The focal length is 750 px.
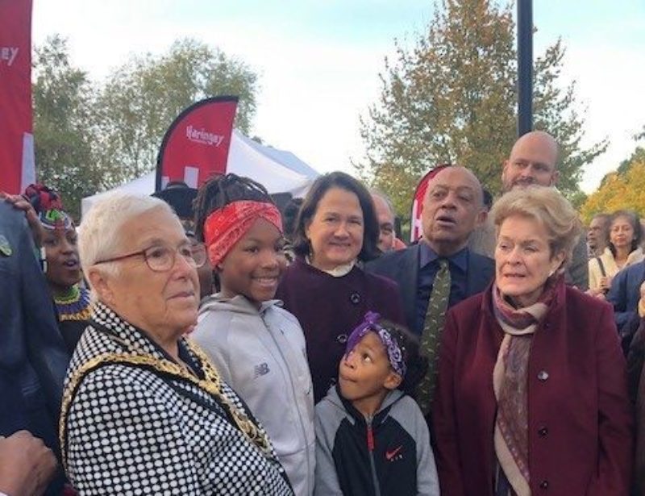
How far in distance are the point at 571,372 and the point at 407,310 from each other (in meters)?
0.85

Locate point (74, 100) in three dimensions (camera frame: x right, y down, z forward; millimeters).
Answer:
(-12013, -7149, 36125)

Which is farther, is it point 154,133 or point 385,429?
point 154,133

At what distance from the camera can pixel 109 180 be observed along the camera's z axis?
37719mm

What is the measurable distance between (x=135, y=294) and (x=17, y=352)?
545 mm

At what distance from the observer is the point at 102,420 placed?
1.83 m

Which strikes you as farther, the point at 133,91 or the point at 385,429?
the point at 133,91

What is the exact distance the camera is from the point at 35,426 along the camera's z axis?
2.37 metres

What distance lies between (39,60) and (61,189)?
7.09 m

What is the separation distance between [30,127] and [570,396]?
3.11 meters

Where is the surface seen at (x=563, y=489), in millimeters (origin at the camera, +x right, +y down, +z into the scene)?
(914, 916, 2822)

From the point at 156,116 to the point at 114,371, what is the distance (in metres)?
39.2

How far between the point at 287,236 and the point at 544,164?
1566mm

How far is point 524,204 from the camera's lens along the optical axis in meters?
2.95

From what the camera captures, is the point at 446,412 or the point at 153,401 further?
the point at 446,412

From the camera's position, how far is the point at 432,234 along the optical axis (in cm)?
347

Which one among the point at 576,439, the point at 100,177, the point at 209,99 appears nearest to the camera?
the point at 576,439

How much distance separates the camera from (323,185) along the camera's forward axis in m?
3.30

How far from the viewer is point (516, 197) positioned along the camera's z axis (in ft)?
9.87

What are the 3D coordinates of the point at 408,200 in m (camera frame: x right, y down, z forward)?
(2.20, -1.22, 19.08)

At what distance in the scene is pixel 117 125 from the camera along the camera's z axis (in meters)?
39.0

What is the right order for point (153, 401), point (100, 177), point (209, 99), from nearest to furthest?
point (153, 401) → point (209, 99) → point (100, 177)

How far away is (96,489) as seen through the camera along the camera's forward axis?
1.83 m
